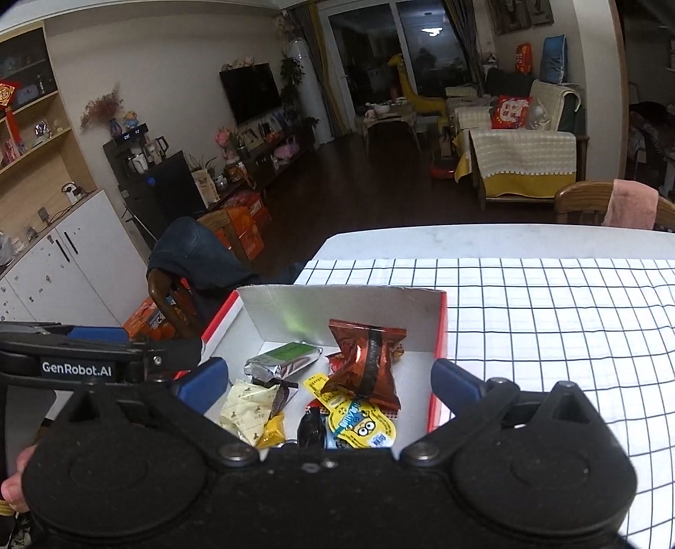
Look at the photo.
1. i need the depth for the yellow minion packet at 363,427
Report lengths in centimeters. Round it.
The camera is 28 cm from the yellow minion packet at 363,427.
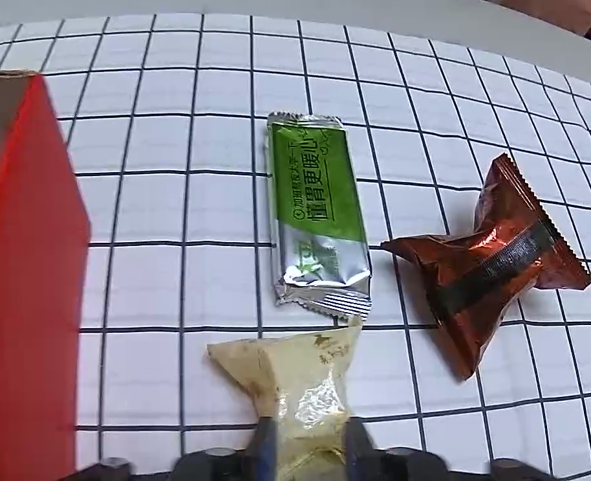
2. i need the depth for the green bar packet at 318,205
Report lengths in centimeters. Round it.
The camera is 25 cm from the green bar packet at 318,205.
